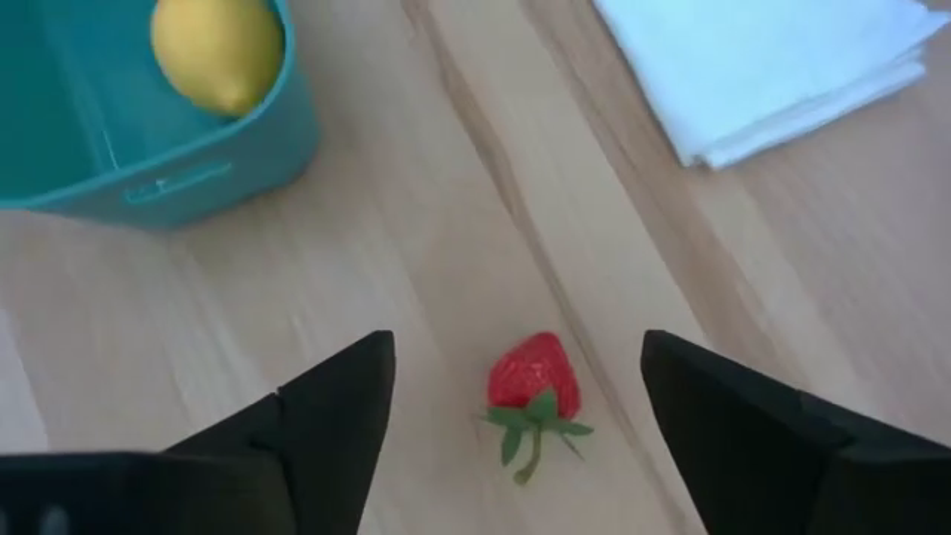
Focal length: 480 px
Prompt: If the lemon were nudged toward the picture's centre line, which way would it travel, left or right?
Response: right

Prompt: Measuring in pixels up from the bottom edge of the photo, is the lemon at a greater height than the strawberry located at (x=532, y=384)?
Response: yes

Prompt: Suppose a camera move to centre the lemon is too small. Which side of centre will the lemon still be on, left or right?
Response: left

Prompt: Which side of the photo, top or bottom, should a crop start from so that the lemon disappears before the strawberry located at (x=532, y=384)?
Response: top

